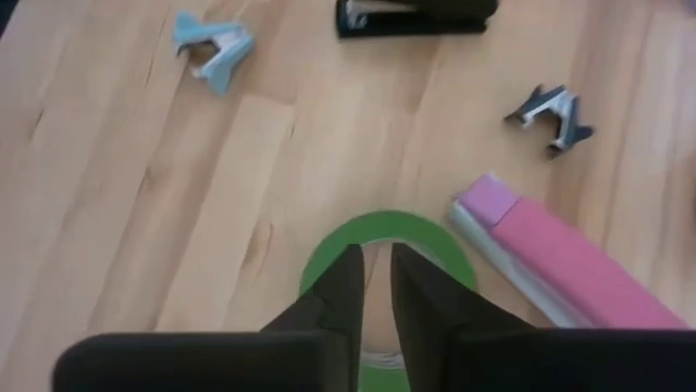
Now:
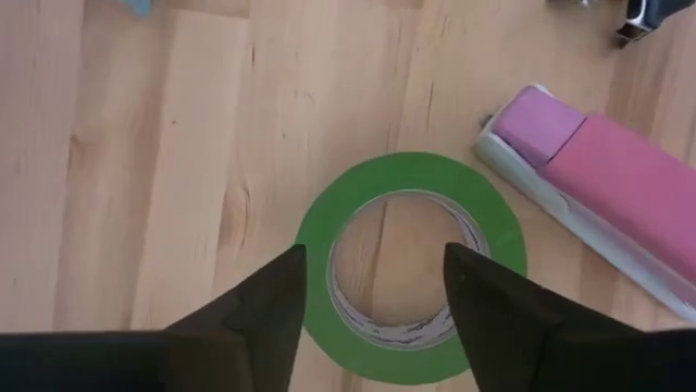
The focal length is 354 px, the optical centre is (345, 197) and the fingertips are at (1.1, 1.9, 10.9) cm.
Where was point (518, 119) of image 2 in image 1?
[476, 195]
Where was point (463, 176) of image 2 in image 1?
[437, 233]
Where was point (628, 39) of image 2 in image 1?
[557, 153]
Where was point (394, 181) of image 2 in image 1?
[386, 231]
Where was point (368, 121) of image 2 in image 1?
[370, 185]
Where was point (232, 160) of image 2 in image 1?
[264, 202]
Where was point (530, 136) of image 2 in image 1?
[483, 208]
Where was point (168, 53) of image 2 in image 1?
[231, 122]
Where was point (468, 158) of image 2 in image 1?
[442, 222]
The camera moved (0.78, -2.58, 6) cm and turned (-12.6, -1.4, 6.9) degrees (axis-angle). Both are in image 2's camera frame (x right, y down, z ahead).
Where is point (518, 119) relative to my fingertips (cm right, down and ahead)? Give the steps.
Same point in image 1: (476, 195)
Lens distortion: small
With the camera's turn undone = (476, 195) rotated by (12.6, 1.4, -6.9) degrees = (484, 98)
Parallax in x = 484 - 518 = -34 px
Pixels from centre = 484 - 345 = 139 px
Depth = (focal length * move right - pixels from centre * move ahead) / parallax = (354 * 0.78 - 139 * 6) / (-34) = (276.12 - 834) / (-34) = -557.88 / (-34) = 16.4 cm
Right of the camera = (x - centre x) * depth / focal length = (518 - 345) * 16.4 / 354 = 8.0 cm
Down from the camera = (y - centre y) * depth / focal length = (119 - 197) * 16.4 / 354 = -3.6 cm
Offset = (right, down, depth) - fingertips = (8.0, -3.6, 16.4) - (1.1, 1.9, 10.9) = (6.9, -5.5, 5.5) cm
Would the fingertips close on that exact spot? no
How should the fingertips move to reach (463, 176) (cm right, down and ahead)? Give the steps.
Same point in image 1: (437, 233)
Lens distortion: small
With the camera's turn undone = (437, 233) rotated by (12.6, 1.4, -6.9) degrees = (446, 143)
Parallax in y = 143 - 176 = -33 px
Pixels from centre = 143 - 197 = -54 px
Depth = (focal length * move down - pixels from centre * move ahead) / parallax = (354 * (-2.58) - (-54) * 6) / (-33) = (-913.32 - (-324)) / (-33) = -589.32 / (-33) = 17.9 cm
Right of the camera = (x - centre x) * depth / focal length = (463 - 345) * 17.9 / 354 = 6.0 cm
Down from the camera = (y - centre y) * depth / focal length = (176 - 197) * 17.9 / 354 = -1.1 cm
Offset = (right, down, depth) - fingertips = (6.0, -1.1, 17.9) - (1.1, 1.9, 10.9) = (4.9, -3.0, 7.0) cm
Would the fingertips close on that exact spot? no
